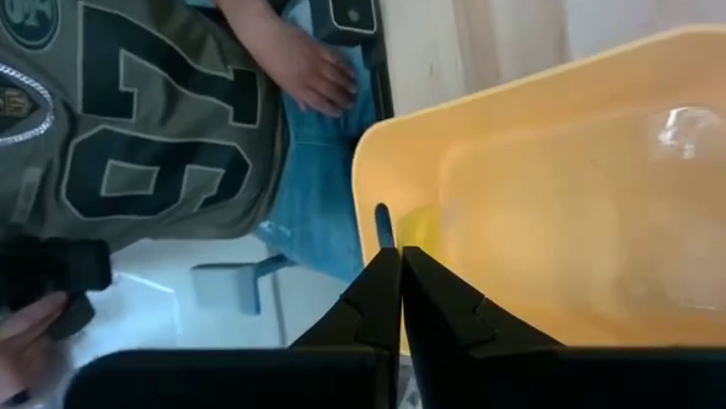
Which object, the spot at (487, 168) or the person at (127, 117), has more distance to the camera?
The person at (127, 117)
Give me the depth of the spot at (605, 77). Report lengths in centimeters.
Around 17.1 cm
How far away does the spot at (473, 163) sit from the point where this was shot? Report lengths in centimeters.
Around 28.2 cm
Is the spot at (6, 213) less than 100 cm out from the lens? Yes or no?
Yes
What's the depth to the spot at (9, 26)? Report lengths in centimeters.
Around 43.6 cm
Of the two, the spot at (608, 332) and the spot at (442, 156), which one is farther back?
The spot at (442, 156)
